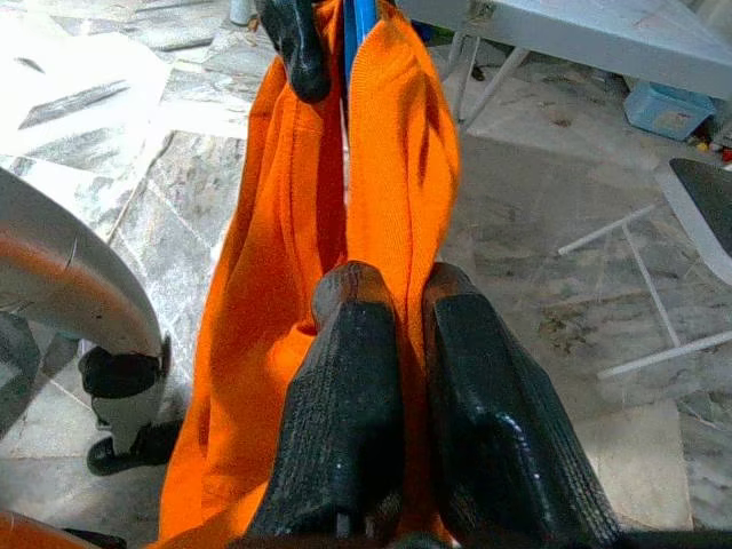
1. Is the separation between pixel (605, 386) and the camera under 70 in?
Yes.
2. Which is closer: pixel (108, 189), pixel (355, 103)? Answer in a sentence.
Pixel (355, 103) is closest.
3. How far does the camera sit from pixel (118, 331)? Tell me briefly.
19.3 in.
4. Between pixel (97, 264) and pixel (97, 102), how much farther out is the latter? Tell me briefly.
37.2 in farther.
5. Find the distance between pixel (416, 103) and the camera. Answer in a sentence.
It's roughly 4.6 in from the lens.
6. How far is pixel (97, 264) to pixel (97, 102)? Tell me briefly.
Approximately 47.3 in.
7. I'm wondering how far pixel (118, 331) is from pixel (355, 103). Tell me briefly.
18.1 in or so.
